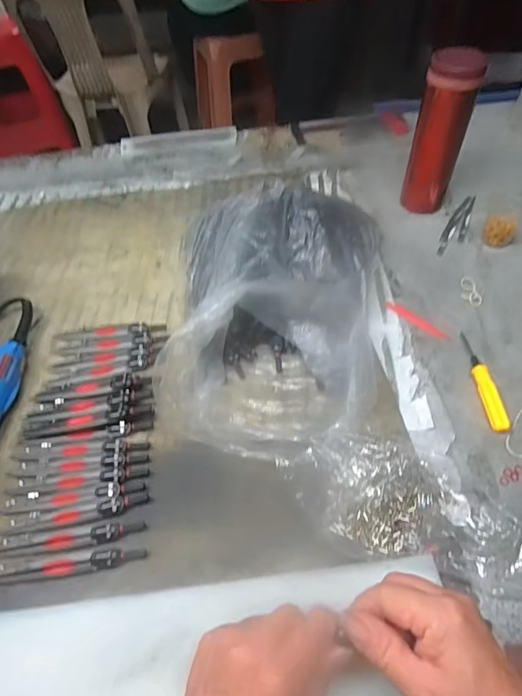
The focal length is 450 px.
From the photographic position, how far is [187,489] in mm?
402

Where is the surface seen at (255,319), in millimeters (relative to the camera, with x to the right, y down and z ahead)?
(-6, -31, 486)

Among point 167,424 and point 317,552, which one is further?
point 167,424

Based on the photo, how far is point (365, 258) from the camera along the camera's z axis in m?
0.497

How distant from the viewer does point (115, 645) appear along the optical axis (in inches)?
12.68

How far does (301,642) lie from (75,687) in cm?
17.6

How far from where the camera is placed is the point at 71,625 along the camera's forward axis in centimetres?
33.1

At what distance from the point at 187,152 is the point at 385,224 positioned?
0.361 m

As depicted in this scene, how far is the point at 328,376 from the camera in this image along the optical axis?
1.473ft

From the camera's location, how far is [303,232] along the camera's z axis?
1.616 feet

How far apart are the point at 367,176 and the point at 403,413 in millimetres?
409

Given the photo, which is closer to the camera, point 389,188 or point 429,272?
point 429,272

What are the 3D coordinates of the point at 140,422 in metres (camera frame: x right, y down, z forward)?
(-0.118, 0.073, 0.439)

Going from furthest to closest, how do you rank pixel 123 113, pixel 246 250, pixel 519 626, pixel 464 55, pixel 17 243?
pixel 123 113
pixel 17 243
pixel 464 55
pixel 246 250
pixel 519 626

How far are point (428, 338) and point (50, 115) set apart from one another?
1.996 metres

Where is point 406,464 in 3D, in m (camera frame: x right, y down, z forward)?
(0.127, 0.102, 0.391)

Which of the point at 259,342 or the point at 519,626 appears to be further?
the point at 259,342

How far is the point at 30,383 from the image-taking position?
484 mm

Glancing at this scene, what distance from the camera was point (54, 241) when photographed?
0.634 meters

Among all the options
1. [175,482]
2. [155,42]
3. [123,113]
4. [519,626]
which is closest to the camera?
[519,626]

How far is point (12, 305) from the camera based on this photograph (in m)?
0.549

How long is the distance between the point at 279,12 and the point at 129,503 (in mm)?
1242
